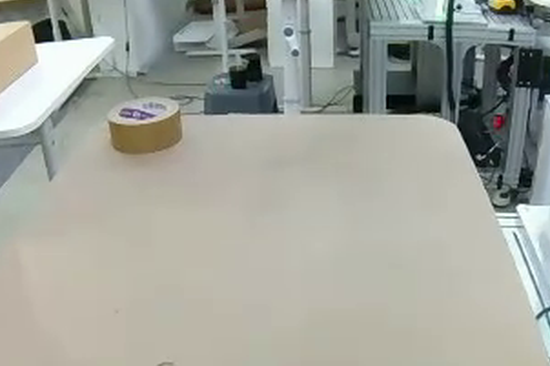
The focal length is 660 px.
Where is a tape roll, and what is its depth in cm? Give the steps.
Pixel: (146, 124)
Edges: (110, 131), (180, 121)
Apparent size = sqrt((180 - 110)**2 + (131 - 121)**2) = 71 px
Physical size ~ 10.7 cm
Distance from the camera = focal length * physical size / apparent size = 660 * 10.7 / 71 = 99.5 cm
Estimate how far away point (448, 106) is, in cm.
226.9
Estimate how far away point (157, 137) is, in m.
0.968
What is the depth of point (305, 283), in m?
0.681
